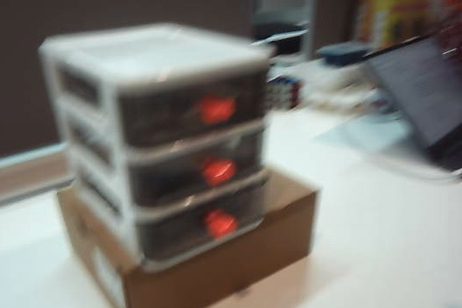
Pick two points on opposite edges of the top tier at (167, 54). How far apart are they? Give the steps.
Physical size ≈ 13.6 cm
Edges: (71, 66), (251, 45)
Apparent size = √((251 - 71)² + (66 - 45)²) = 181 px
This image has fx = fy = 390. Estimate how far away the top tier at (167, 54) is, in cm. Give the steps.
Depth = focal length · physical size / apparent size = 390 · 13.6 / 181 = 29.3 cm
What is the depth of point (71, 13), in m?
0.619
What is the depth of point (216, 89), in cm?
27.1
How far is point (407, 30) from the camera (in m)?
0.899
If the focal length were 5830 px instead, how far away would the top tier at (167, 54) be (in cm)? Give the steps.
Depth = focal length · physical size / apparent size = 5830 · 13.6 / 181 = 438.1 cm
